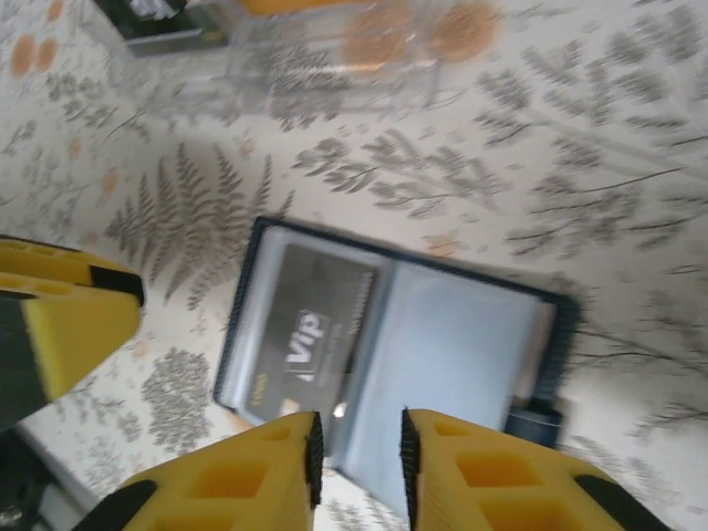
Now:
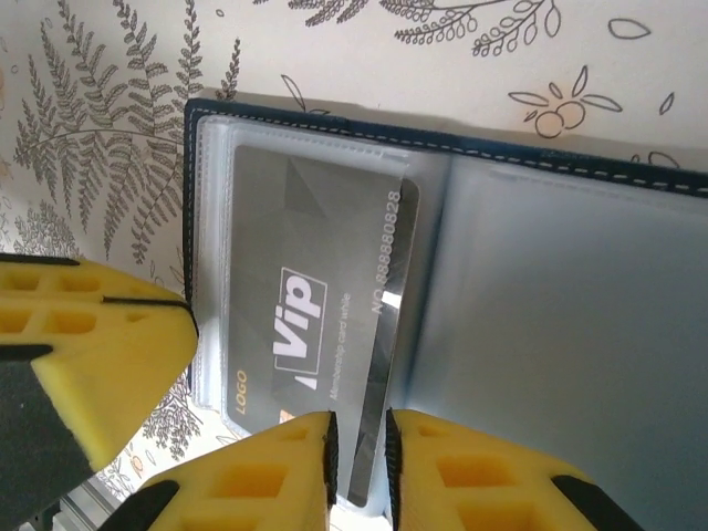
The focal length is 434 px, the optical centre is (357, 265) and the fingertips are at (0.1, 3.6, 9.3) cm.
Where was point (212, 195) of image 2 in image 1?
[265, 269]
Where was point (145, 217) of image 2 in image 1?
[205, 280]
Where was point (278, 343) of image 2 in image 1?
[290, 354]
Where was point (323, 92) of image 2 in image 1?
[335, 223]
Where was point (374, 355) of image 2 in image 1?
[349, 357]
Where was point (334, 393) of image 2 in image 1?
[322, 382]
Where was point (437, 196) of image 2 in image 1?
[386, 277]
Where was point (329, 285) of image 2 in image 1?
[330, 319]
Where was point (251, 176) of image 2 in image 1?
[293, 260]
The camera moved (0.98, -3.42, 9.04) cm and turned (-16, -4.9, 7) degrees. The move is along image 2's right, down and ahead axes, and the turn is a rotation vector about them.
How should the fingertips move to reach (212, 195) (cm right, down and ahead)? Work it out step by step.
In image 1: (265, 269)
Lens distortion: small
With the camera's turn undone = (265, 269) rotated by (16, 4.9, -7) degrees = (295, 155)
Shift in x = 295 - 212 = 83 px
Pixels from centre = 295 - 357 = -62 px
Depth = (focal length · move right - pixels from centre · move ahead) / shift = (434 · 0.98 - (-62) · 9.04) / 83 = (425.32 - (-560.48)) / 83 = 985.8 / 83 = 11.9 cm
Right of the camera = (x - centre x) · depth / focal length = (212 - 357) · 11.9 / 434 = -4.0 cm
Down from the camera = (y - centre y) · depth / focal length = (195 - 265) · 11.9 / 434 = -1.9 cm
From the fingertips = (right, down, depth) - fingertips = (-4.0, -1.9, 11.9) - (0.1, 3.6, 9.3) = (-4.1, -5.5, 2.6) cm
If I closed now, would that point be between the fingertips? no
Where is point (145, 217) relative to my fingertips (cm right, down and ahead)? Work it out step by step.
In image 1: (205, 280)
Lens distortion: small
With the camera's turn undone = (205, 280) rotated by (16, 4.9, -7) degrees = (238, 175)
Shift in x = 238 - 145 = 93 px
Pixels from centre = 238 - 357 = -119 px
Depth = (focal length · move right - pixels from centre · move ahead) / shift = (434 · 0.98 - (-119) · 9.04) / 93 = (425.32 - (-1075.76)) / 93 = 1501.08 / 93 = 16.1 cm
Right of the camera = (x - centre x) · depth / focal length = (145 - 357) · 16.1 / 434 = -7.9 cm
Down from the camera = (y - centre y) · depth / focal length = (217 - 265) · 16.1 / 434 = -1.8 cm
From the fingertips = (right, down, depth) - fingertips = (-7.9, -1.8, 16.1) - (0.1, 3.6, 9.3) = (-8.0, -5.4, 6.8) cm
If I closed now, would that point be between the fingertips? no
